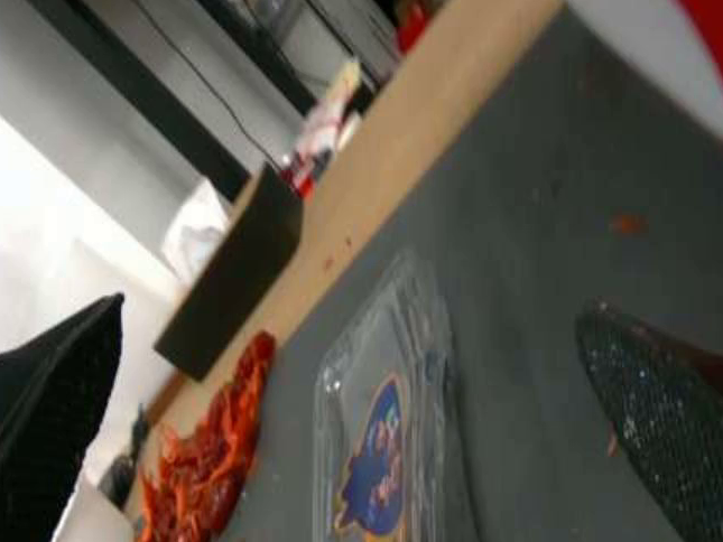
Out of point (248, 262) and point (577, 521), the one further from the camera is point (248, 262).
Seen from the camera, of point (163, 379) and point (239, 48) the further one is point (239, 48).
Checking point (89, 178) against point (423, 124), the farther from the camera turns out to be point (89, 178).
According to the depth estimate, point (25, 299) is 80.6 cm from the camera.
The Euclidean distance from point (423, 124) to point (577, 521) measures 36.8 cm.
